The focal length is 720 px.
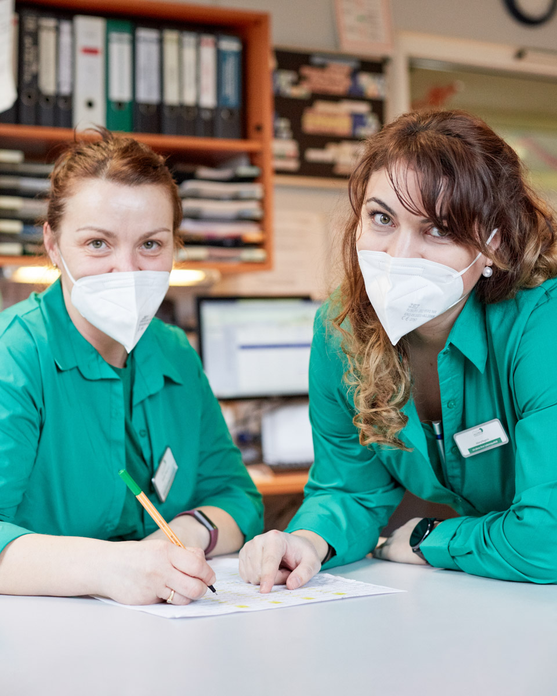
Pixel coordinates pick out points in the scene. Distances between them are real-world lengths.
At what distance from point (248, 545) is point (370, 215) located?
523 mm

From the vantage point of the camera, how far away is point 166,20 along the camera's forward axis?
7.63ft

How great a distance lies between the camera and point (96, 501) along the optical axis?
116cm

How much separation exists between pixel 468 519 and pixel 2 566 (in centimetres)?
66

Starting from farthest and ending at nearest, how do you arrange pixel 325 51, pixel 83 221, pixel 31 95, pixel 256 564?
pixel 325 51 → pixel 31 95 → pixel 83 221 → pixel 256 564

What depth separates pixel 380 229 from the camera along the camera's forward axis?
1091mm

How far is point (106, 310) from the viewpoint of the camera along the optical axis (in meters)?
1.18

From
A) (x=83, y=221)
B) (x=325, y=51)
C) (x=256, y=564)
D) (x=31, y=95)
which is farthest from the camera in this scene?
(x=325, y=51)

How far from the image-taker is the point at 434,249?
1055mm

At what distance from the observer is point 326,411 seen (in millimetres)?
1243

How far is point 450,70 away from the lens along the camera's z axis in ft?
10.1

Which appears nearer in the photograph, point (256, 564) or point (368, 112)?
point (256, 564)

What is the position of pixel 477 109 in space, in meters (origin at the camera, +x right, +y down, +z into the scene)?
(0.87, -1.04, 3.13)

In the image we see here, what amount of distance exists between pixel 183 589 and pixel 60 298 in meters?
0.59

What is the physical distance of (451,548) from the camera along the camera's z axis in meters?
1.05

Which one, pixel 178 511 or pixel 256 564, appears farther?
pixel 178 511

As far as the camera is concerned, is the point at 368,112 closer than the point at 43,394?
No

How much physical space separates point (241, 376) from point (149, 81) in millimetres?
1003

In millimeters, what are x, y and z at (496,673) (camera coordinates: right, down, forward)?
(196, 293, 645)

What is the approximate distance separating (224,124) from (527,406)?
1.64m

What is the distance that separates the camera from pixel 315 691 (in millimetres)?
610

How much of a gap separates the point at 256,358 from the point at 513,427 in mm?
1471

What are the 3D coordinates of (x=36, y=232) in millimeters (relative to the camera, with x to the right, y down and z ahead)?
(-725, -346, 2154)
